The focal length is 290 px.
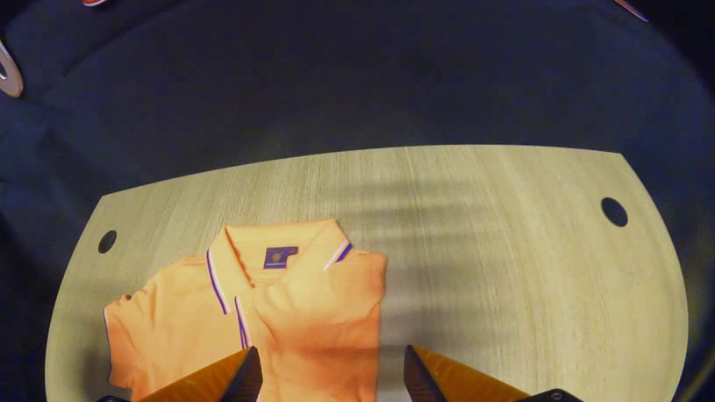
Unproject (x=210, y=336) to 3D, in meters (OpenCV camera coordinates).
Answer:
(-0.152, 0.158, 0.231)

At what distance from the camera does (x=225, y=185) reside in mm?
392

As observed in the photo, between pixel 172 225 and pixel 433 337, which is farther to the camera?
pixel 172 225

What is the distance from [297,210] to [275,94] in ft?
0.539

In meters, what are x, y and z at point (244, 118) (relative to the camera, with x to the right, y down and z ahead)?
(-0.142, -0.125, 0.332)

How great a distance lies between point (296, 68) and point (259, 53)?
0.147 feet

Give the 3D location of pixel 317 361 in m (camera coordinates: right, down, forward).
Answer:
(-0.033, 0.160, 0.209)

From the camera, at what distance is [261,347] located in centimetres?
22.0

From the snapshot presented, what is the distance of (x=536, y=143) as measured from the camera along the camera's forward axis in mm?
372

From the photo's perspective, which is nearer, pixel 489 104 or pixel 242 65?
pixel 242 65

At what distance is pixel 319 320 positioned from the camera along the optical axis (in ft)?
0.763

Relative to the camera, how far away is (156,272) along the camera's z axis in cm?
29.5

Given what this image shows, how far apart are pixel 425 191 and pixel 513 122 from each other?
0.586 feet

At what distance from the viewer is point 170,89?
0.872ft

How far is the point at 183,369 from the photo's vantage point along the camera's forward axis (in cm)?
20.3

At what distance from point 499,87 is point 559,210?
0.184 meters

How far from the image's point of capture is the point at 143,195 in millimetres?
413

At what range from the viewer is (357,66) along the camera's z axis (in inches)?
10.81

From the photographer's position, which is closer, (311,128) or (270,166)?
(311,128)

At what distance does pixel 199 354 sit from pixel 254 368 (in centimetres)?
17.0

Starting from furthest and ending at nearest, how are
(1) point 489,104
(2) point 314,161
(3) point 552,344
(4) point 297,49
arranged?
(2) point 314,161
(1) point 489,104
(4) point 297,49
(3) point 552,344

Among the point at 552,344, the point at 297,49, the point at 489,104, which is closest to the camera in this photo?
the point at 552,344

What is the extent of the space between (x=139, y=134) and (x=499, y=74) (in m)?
0.491
